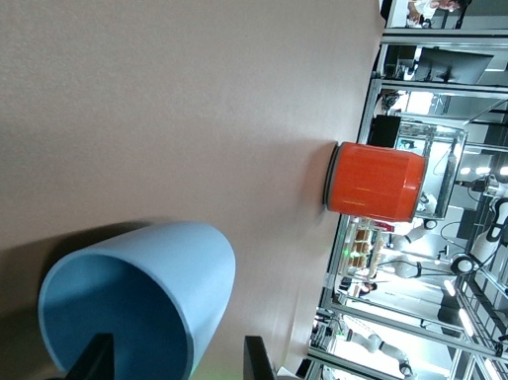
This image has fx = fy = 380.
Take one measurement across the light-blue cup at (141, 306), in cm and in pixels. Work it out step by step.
Actual span: about 7.5 cm
Endpoints: (55, 263), (209, 340)
Span in pixels = sqrt((209 - 55)^2 + (340 - 263)^2) = 172 px
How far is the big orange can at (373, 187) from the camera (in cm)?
91.5
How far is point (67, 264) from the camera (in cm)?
17.0
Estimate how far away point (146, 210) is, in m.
0.247
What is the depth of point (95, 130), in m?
0.189
